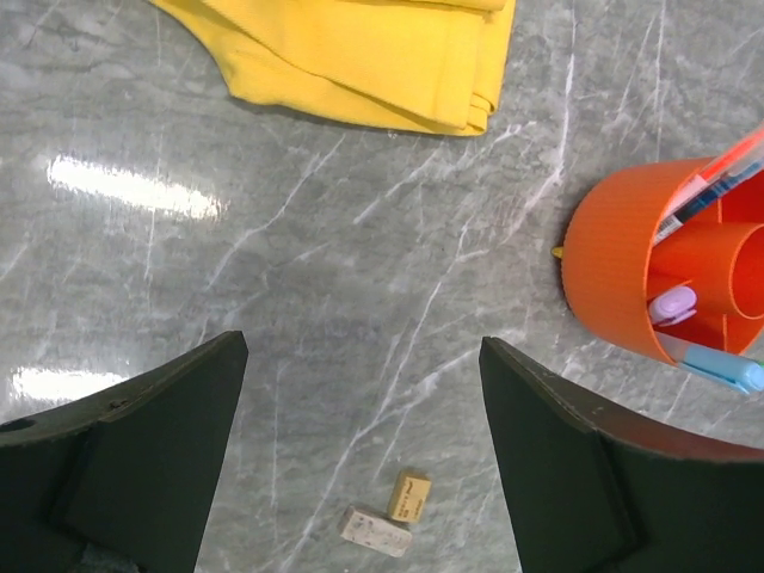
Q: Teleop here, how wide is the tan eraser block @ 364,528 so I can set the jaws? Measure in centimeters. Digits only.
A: 2
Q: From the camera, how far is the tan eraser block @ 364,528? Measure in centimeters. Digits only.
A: 33
